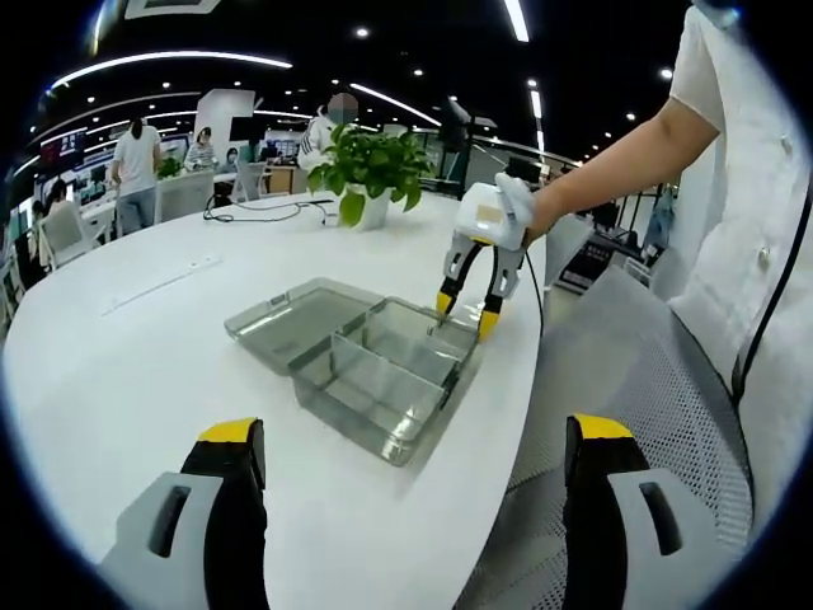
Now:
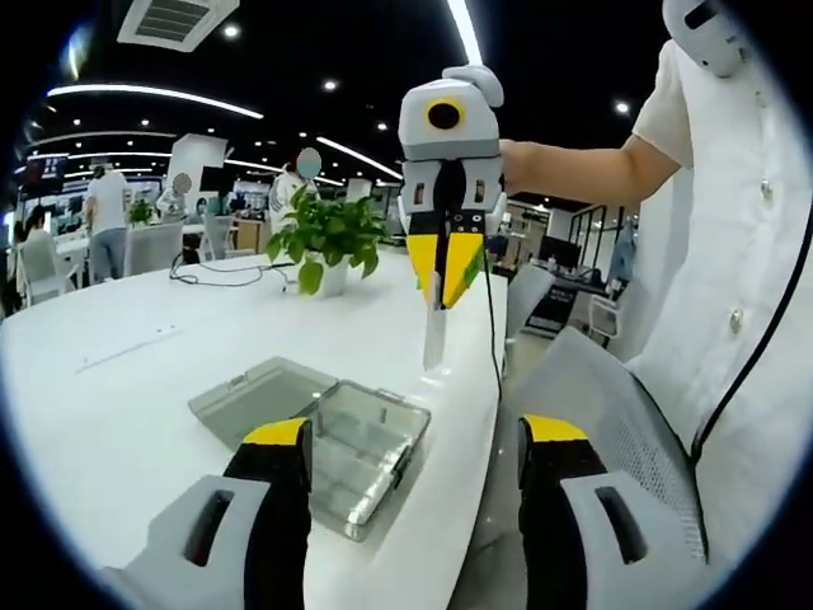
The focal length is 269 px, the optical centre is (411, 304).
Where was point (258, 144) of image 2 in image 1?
[288, 93]
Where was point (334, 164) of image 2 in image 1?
[369, 110]
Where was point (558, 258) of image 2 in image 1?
[595, 216]
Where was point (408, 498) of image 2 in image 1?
[453, 419]
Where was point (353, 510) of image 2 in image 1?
[392, 433]
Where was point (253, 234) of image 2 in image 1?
[286, 179]
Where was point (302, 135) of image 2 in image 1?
[335, 82]
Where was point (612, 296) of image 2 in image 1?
[647, 262]
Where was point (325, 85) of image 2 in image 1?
[357, 33]
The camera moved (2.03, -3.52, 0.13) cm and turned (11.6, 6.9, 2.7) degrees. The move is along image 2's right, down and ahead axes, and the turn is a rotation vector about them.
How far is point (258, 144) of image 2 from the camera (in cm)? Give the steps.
In image 1: (288, 93)
Lens distortion: too large to triangulate
Estimated depth ≈ 414.8 cm
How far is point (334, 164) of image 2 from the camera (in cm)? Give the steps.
In image 1: (369, 110)
Lens distortion: too large to triangulate
Estimated depth ≈ 519.3 cm
